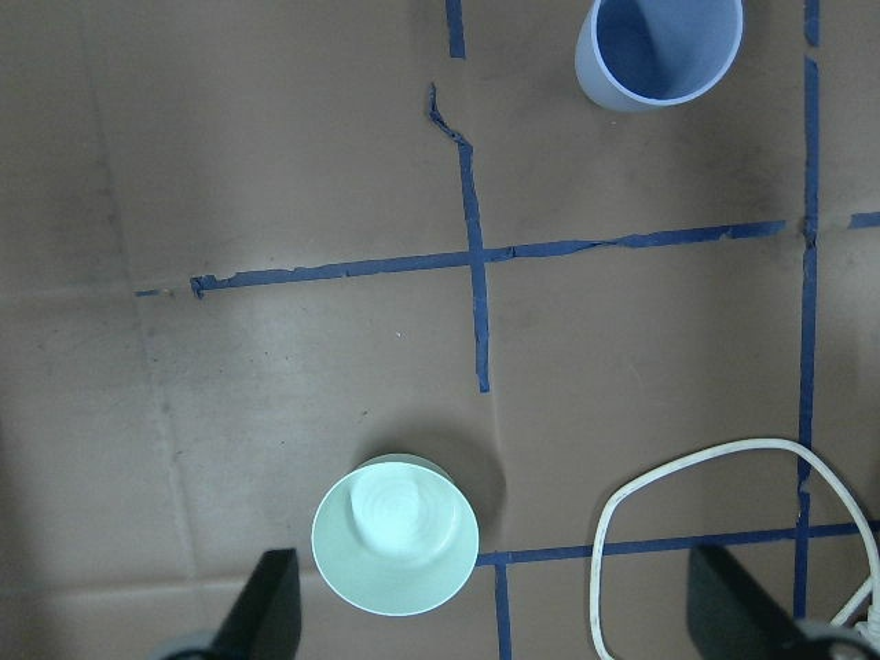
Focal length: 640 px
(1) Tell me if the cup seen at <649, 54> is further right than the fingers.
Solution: yes
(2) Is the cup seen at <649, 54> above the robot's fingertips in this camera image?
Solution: yes
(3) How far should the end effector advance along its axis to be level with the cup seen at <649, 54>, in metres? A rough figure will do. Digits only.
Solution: 0.28
